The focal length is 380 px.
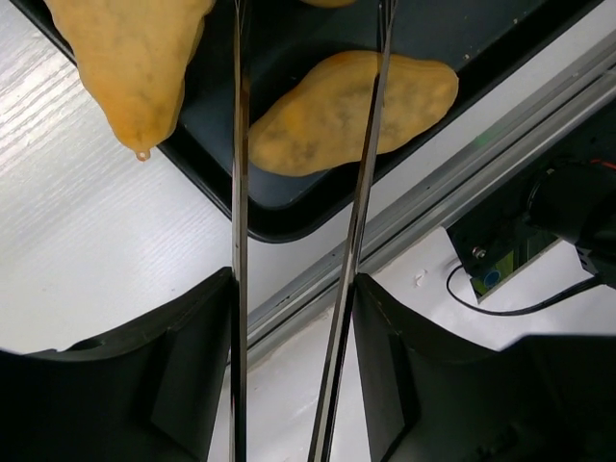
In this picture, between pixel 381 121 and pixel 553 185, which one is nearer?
pixel 381 121

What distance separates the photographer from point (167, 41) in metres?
0.157

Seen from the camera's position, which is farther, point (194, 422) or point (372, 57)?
point (372, 57)

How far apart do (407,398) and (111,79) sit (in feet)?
0.542

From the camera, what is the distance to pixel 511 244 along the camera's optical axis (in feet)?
1.187

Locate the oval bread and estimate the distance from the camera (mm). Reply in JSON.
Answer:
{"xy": [346, 110], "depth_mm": 212}

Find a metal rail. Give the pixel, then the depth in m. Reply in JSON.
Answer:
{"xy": [452, 184], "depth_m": 0.325}

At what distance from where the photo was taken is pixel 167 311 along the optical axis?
99 millimetres

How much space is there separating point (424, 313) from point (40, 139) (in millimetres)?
334

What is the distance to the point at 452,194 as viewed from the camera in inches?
12.92

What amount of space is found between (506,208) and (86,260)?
13.29 inches

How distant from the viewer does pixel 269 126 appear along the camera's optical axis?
0.696ft

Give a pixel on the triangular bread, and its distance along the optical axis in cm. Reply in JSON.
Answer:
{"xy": [130, 58], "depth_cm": 15.6}

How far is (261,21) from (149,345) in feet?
0.641

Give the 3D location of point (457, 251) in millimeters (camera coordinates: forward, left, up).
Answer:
(341, -135, -15)

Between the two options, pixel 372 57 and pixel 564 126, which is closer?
pixel 372 57

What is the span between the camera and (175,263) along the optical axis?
0.868ft

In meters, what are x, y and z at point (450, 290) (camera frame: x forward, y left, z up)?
(0.363, -0.137, -0.053)

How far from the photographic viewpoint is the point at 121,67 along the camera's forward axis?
0.513ft

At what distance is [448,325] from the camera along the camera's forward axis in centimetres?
39.4
